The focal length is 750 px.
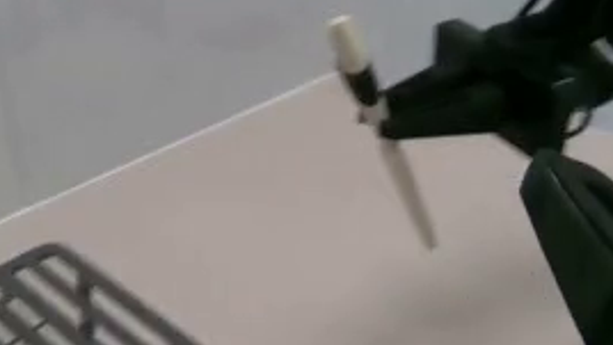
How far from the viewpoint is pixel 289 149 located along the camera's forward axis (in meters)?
0.949

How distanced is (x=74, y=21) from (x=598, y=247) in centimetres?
76.4

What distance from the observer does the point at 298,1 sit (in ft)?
3.625

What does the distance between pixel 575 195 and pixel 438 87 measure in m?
0.358

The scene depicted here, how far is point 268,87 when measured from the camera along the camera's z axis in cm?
110.2

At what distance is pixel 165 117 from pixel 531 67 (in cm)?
57.5

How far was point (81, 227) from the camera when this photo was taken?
0.759 m

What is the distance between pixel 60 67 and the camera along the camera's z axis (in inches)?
31.25

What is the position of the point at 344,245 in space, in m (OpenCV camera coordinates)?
(0.034, 0.073, 0.741)

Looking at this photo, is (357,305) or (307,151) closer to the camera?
(357,305)

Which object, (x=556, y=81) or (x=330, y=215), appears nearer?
(x=556, y=81)

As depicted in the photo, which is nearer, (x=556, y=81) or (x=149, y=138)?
(x=556, y=81)

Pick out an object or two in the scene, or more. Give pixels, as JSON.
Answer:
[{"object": "rack", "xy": [56, 343]}, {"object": "knife", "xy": [405, 188]}]

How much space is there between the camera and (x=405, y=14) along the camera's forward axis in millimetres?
1360

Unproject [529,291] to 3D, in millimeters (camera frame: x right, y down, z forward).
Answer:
(192, 106, 681)

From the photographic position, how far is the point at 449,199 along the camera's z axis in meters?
0.836

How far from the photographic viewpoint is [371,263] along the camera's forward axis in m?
0.712

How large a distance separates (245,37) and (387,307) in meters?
0.512
